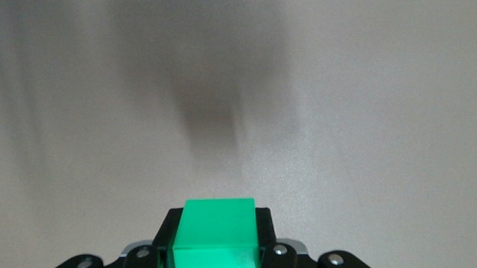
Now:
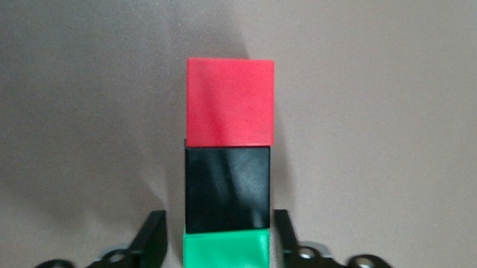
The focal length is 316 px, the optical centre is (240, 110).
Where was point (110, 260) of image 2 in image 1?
on the gripper
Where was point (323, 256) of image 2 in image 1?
on the gripper
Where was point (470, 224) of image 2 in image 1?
out of view
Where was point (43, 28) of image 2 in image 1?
out of view
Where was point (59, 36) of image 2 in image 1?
out of view
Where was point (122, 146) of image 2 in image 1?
out of view
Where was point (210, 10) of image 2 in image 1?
out of view
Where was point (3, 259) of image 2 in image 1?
out of view
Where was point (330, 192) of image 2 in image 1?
out of view
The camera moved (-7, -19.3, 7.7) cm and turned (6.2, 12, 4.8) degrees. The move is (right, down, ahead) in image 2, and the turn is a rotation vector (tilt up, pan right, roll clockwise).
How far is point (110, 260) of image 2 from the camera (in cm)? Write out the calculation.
In image 1: it moves with the camera, so can't triangulate
Depth by eye ≈ 11.1 cm
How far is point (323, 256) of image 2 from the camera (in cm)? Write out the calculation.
In image 1: it moves with the camera, so can't triangulate
Depth by eye ≈ 11.3 cm
